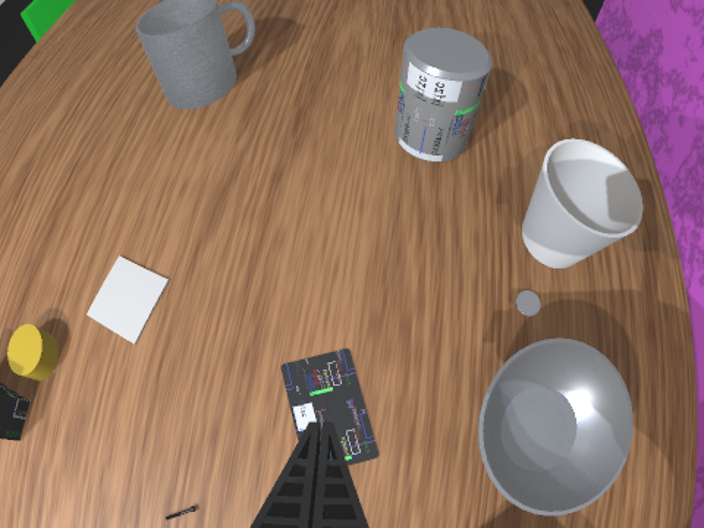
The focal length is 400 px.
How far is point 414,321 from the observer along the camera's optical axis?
0.311m

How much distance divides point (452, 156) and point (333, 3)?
331 mm

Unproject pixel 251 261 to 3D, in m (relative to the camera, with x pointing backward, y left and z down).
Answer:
(-0.333, 0.084, -0.002)

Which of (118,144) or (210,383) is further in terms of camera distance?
(118,144)

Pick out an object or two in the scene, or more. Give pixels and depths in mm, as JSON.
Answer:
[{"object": "card", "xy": [330, 401], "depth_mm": 285}, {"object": "cylinder", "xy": [33, 352], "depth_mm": 271}, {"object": "tile", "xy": [128, 299], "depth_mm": 316}, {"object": "can", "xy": [440, 93], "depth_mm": 293}, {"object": "coin", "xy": [528, 302], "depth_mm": 314}, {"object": "cup", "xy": [585, 197], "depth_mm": 319}]

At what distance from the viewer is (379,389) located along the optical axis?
0.289 meters

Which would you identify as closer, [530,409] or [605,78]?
[530,409]

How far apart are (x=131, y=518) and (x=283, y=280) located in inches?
9.32

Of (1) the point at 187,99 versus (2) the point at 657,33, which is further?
(2) the point at 657,33

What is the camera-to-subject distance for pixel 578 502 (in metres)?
0.214

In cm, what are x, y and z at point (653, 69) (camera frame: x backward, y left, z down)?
(-56.1, -57.8, -37.1)

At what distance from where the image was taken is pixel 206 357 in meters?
0.299

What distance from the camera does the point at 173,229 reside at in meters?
0.347

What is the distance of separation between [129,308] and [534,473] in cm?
35.4

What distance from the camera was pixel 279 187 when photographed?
36.4 centimetres

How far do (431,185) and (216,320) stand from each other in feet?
0.735

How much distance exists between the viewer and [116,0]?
562 millimetres

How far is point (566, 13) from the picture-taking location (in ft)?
1.703
